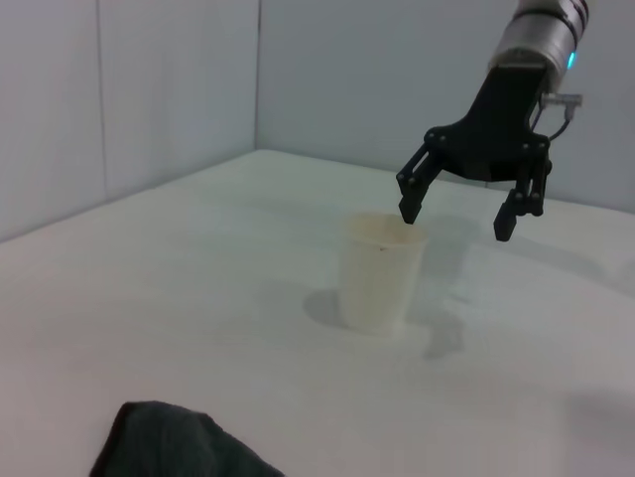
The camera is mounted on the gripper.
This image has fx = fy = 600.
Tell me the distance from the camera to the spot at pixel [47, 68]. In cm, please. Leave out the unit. 56.3
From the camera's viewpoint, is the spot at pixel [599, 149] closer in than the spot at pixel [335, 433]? No
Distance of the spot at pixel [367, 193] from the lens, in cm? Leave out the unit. 82.4
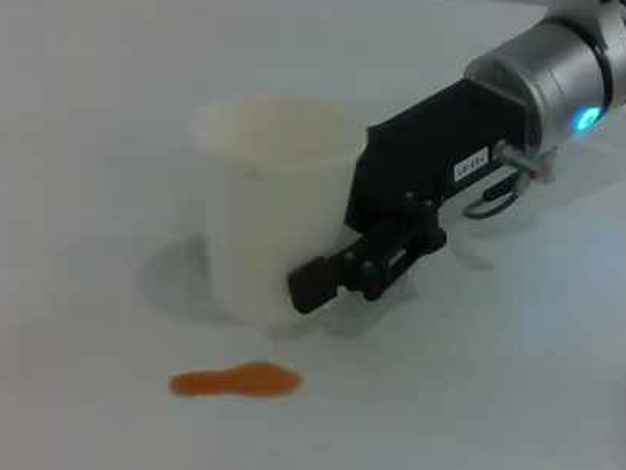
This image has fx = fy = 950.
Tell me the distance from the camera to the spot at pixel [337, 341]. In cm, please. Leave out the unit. 40.0
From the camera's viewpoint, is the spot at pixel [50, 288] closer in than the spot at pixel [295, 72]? Yes
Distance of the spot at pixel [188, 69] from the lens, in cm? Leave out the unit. 64.5
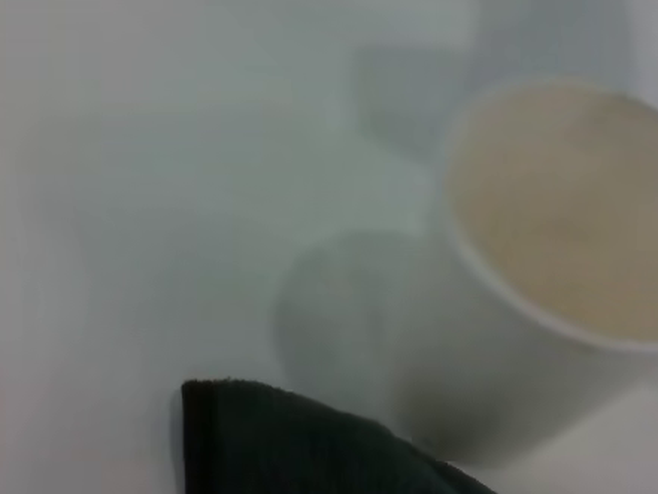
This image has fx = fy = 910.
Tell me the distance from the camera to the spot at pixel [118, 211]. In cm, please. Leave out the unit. 26.3
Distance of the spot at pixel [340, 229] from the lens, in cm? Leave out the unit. 27.8
